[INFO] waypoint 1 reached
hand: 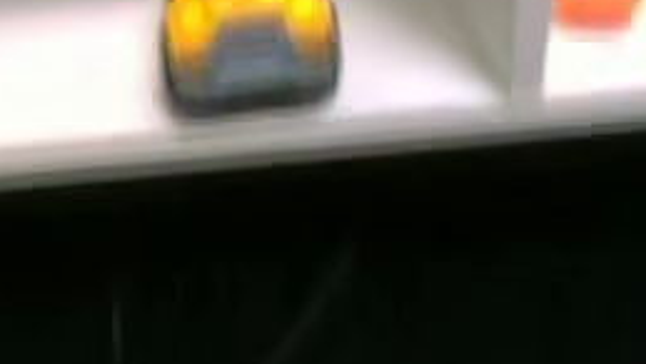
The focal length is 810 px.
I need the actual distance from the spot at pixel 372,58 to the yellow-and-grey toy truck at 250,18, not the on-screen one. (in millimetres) 66
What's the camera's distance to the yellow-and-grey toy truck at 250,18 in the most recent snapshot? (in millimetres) 276
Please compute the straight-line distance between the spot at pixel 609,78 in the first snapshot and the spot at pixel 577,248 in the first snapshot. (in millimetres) 120
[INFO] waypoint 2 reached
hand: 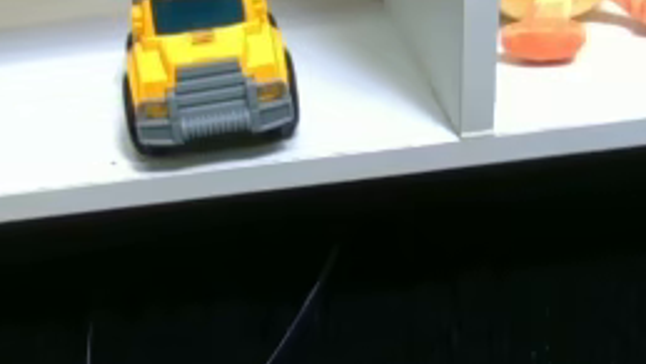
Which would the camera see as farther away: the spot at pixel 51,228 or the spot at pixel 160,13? spot at pixel 51,228
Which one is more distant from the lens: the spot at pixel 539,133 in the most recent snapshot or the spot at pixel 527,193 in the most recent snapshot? spot at pixel 527,193 in the most recent snapshot
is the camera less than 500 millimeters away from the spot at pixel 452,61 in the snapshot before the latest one yes
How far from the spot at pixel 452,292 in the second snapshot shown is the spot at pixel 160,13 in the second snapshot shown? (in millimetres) 188
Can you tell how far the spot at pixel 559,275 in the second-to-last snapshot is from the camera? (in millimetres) 368
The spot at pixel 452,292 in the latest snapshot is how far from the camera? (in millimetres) 384
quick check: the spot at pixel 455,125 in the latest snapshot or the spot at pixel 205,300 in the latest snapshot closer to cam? spot at pixel 455,125 in the latest snapshot
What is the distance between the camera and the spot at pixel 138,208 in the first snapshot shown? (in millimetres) 437
